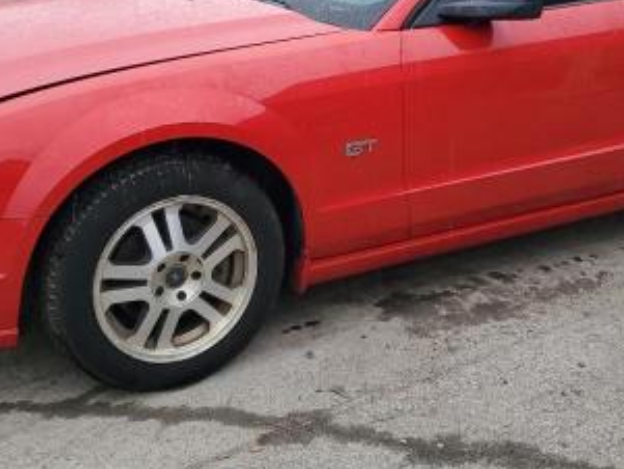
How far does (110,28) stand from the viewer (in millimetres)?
3409

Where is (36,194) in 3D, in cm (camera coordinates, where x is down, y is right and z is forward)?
(-12, -77, 291)

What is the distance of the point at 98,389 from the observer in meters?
3.32

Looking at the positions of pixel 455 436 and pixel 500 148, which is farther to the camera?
pixel 500 148

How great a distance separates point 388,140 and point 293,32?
1.57ft

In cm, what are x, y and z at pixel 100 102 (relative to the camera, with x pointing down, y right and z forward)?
(-38, -61, 299)

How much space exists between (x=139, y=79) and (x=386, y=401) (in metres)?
1.23

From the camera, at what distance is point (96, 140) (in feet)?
9.67

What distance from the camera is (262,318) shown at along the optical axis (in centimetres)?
342

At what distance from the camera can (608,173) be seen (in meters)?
4.01

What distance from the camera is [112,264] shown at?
3.12m

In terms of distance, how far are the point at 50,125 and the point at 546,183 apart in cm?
187

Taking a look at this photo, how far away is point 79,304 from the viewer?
9.99 feet

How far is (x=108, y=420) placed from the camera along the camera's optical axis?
3135 millimetres

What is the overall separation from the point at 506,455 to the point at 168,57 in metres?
1.54

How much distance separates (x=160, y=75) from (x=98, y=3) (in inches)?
35.5

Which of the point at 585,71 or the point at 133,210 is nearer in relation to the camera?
the point at 133,210

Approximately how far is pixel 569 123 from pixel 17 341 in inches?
82.4

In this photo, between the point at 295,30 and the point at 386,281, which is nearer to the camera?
the point at 295,30

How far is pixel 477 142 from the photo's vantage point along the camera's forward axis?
11.9 feet

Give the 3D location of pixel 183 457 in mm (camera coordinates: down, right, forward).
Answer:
(618, -357, 2949)
